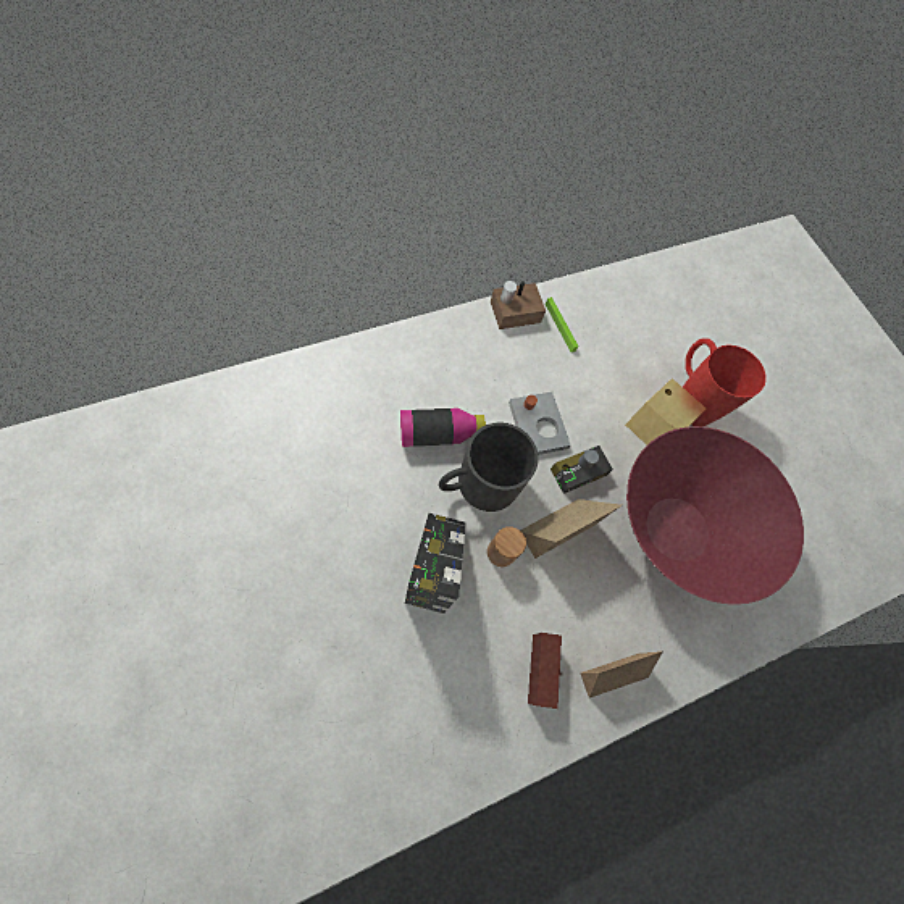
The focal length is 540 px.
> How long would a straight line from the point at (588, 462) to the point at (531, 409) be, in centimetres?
12.4
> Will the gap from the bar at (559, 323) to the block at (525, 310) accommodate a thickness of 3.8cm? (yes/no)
no
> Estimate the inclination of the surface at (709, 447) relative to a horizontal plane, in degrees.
58
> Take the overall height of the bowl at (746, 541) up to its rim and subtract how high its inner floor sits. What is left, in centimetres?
10.1
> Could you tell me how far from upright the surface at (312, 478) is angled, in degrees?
90
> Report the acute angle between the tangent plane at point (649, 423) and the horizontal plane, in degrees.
90
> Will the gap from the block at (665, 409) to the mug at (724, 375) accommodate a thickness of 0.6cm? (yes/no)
yes
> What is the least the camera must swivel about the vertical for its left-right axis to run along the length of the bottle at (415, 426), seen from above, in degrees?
6
